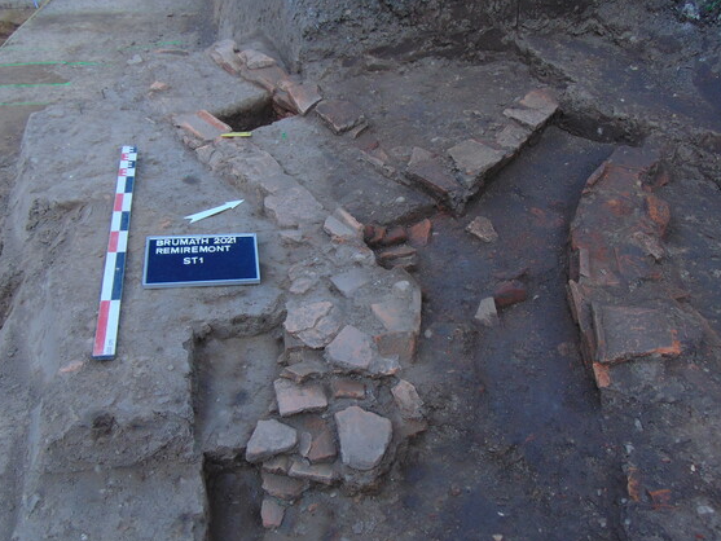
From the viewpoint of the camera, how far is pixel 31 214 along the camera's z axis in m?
3.37

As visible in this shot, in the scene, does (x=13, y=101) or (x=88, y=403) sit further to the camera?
(x=13, y=101)

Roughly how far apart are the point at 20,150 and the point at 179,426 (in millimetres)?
2936

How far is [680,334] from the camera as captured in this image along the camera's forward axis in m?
2.52

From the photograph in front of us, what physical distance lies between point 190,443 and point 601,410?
1568 millimetres

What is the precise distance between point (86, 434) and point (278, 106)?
269 cm

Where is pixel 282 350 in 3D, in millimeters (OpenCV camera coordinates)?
(-335, 343, 2714)

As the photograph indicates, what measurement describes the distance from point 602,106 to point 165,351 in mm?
2803

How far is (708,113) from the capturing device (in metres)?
3.63

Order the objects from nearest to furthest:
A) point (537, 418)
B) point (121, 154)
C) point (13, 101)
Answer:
point (537, 418), point (121, 154), point (13, 101)

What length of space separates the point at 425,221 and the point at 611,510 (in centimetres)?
168

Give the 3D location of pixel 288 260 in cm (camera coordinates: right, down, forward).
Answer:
(-34, -5, 299)

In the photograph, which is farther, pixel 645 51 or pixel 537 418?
pixel 645 51

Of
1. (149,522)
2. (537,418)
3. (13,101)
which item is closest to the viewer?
(149,522)

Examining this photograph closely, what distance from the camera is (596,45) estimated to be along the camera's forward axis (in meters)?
4.19

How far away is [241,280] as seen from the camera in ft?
9.21

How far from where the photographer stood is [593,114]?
12.3 ft

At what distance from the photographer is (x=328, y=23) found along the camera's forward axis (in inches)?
161

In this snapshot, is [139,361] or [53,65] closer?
[139,361]

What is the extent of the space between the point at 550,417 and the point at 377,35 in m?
2.74

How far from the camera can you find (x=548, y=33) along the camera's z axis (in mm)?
4286

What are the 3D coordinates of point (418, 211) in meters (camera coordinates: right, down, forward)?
(0.31, -0.31, 3.39)

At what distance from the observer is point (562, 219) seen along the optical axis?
335cm
